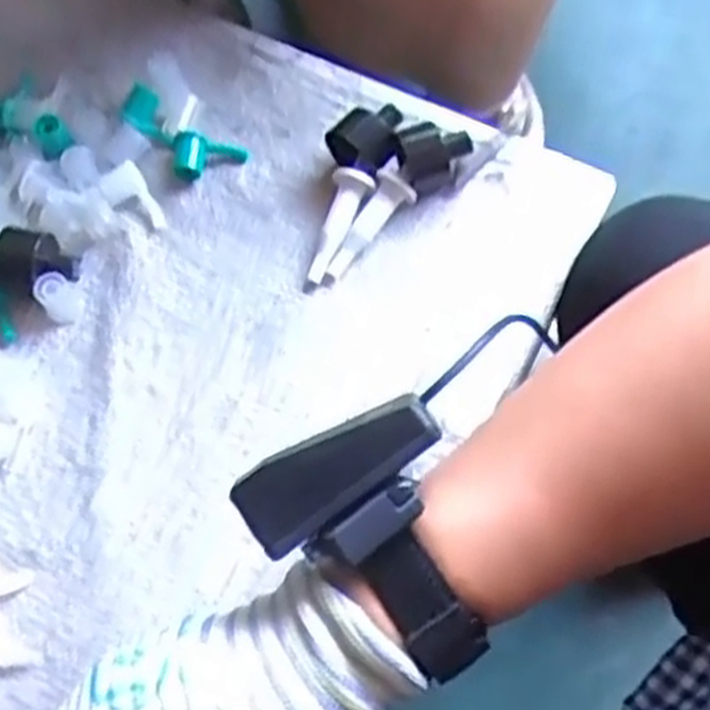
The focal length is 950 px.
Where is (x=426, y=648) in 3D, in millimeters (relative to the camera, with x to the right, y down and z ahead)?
(24, 96, 315)

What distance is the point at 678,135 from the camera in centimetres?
99.8

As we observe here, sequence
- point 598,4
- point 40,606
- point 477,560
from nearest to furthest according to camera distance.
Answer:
point 477,560, point 40,606, point 598,4

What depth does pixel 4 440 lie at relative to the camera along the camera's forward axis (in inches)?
16.81

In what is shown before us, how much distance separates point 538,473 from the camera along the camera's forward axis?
31.4 cm

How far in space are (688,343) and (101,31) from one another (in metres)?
0.38

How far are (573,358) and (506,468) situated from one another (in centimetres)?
4.5

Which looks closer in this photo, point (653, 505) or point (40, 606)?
point (653, 505)

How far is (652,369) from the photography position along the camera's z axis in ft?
1.01

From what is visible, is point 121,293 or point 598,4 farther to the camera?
point 598,4

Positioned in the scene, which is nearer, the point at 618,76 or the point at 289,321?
the point at 289,321

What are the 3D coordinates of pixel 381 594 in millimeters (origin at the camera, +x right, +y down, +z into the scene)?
(9, 79, 317)

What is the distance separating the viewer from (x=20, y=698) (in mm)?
390

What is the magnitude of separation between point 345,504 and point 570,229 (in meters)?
0.20

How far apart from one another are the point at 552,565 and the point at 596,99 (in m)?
0.85

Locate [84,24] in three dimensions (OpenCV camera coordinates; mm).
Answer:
(-153, -187, 542)

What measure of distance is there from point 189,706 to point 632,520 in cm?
15.7

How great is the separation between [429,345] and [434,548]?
136 millimetres

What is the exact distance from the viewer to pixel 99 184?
1.541 feet

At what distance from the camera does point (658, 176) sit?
3.433 ft

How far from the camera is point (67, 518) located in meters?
0.42

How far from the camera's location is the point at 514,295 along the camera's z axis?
442mm

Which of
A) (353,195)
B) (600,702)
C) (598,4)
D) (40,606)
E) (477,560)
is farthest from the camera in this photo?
(598,4)
